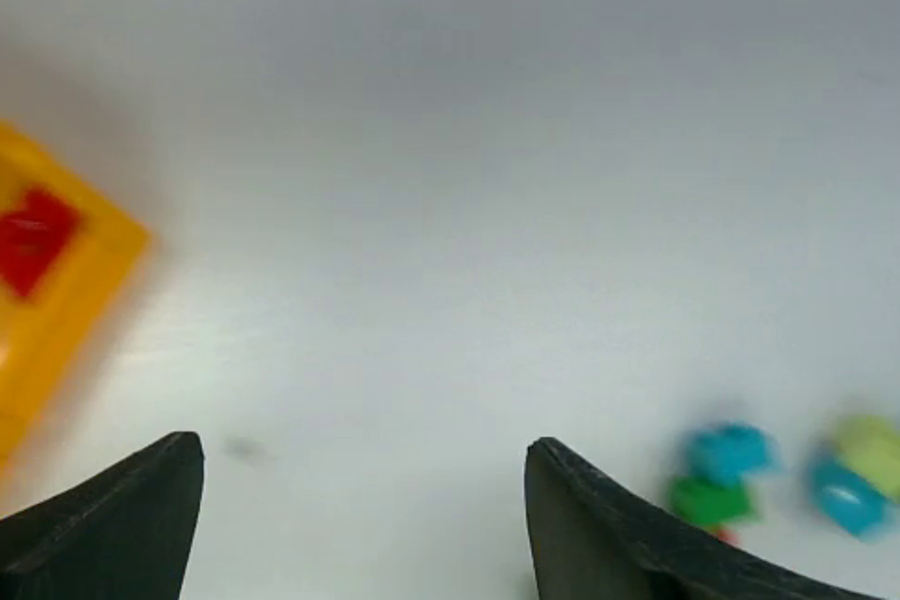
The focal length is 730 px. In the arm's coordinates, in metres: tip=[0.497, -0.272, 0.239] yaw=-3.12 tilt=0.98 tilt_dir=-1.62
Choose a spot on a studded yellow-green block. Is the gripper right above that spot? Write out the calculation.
Studded yellow-green block: at (867, 443)
Where the gripper would land: (327, 441)
Error right in the image ≈ 0.265 m
Error up in the image ≈ 0.000 m
Image right, in the arm's axes = (cos(yaw), sin(yaw)) = (cos(-3.12), sin(-3.12)) = (-1.000, -0.022)
Image up, in the arm's axes = (-sin(yaw), cos(yaw)) = (0.022, -1.000)
Move = error right × image right + error up × image up = 0.265 × (-1.000, -0.022) + 0.000 × (0.022, -1.000) = (-0.265, -0.006) m
New position = tip + move = (0.497, -0.272) + (-0.265, -0.006) = (0.232, -0.278) m
Distance to move = √((-0.265)² + (-0.006)²) = 0.265 m
Lined up (within 0.02 m)? 0.265 ≥ 0.02, so no
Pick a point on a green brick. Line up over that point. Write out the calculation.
Green brick: at (708, 504)
Where the gripper would land: (327, 441)
Error right in the image ≈ 0.183 m
Error up in the image ≈ -0.029 m
Image right, in the arm's axes = (cos(yaw), sin(yaw)) = (cos(-3.12), sin(-3.12)) = (-1.000, -0.022)
Image up, in the arm's axes = (-sin(yaw), cos(yaw)) = (0.022, -1.000)
Move = error right × image right + error up × image up = 0.183 × (-1.000, -0.022) + (-0.029) × (0.022, -1.000) = (-0.184, 0.025) m
New position = tip + move = (0.497, -0.272) + (-0.184, 0.025) = (0.313, -0.247) m
Distance to move = √((-0.184)² + 0.025²) = 0.186 m
Lined up to begin with (within 0.02 m)? 0.186 ≥ 0.02, so no
